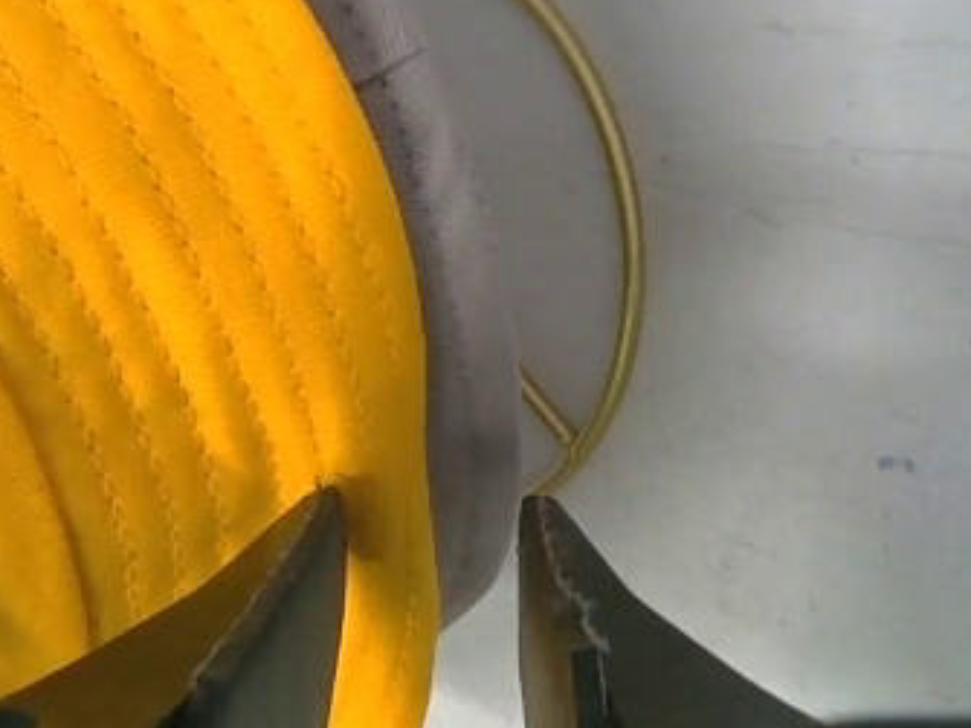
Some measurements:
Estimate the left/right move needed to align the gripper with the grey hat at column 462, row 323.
0.4 cm to the right
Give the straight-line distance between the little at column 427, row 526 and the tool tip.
0.4 cm
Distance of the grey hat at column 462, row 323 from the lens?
14.0 cm
